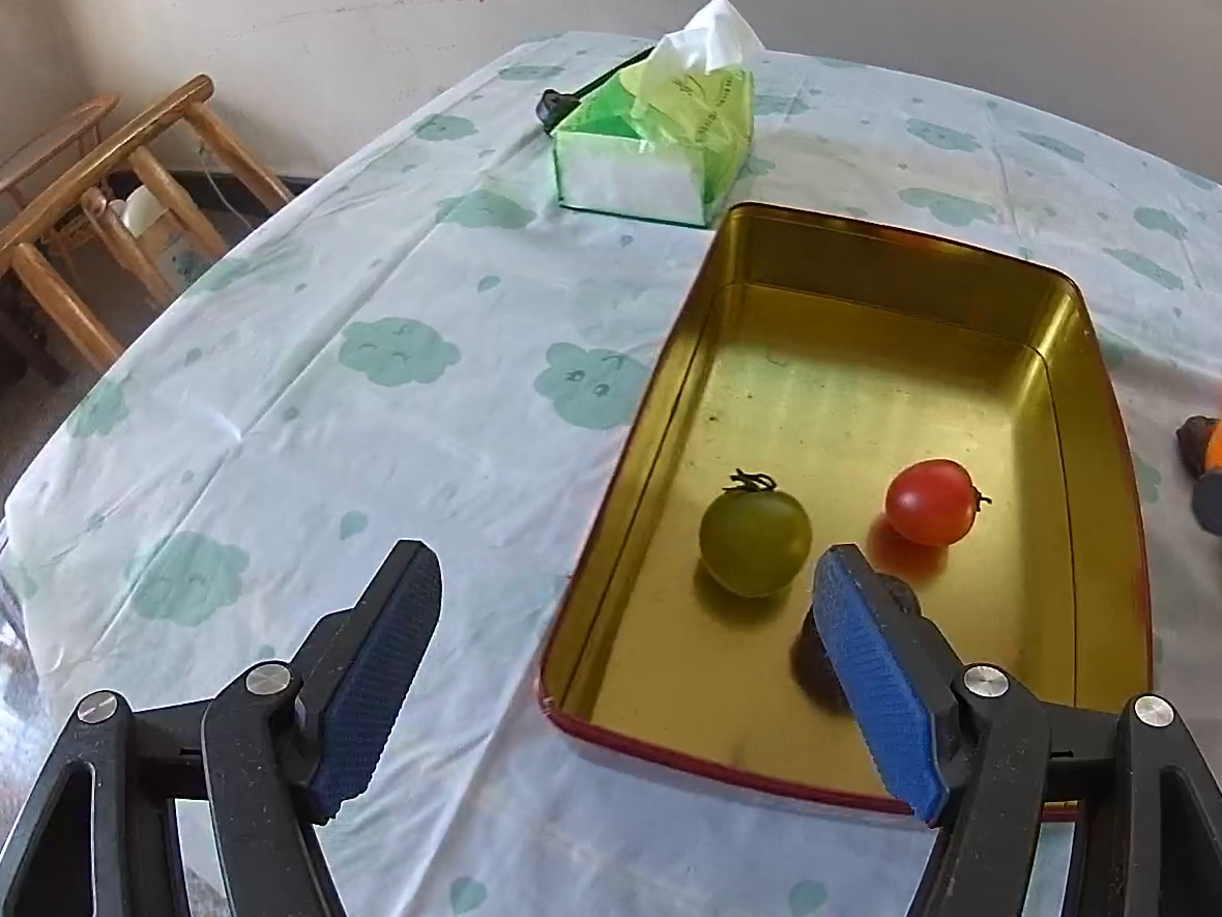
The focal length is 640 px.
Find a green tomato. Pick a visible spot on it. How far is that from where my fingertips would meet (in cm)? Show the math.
Where the fingertips would meet: at (623, 547), depth ≈ 13.1 cm
Green tomato: at (756, 533), depth ≈ 19.3 cm
Forward = object depth - fingertip depth = 19.3 - 13.1 = 6.2 cm
Right of the fingertips ≈ 4.1 cm
Down from the fingertips ≈ 1.3 cm
Distance = sqrt(forward^2 + right^2 + down^2) = sqrt(6.2^2 + 4.1^2 + 1.3^2) = 7.5 cm
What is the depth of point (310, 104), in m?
1.305
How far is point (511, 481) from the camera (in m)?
0.246
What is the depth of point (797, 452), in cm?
24.8
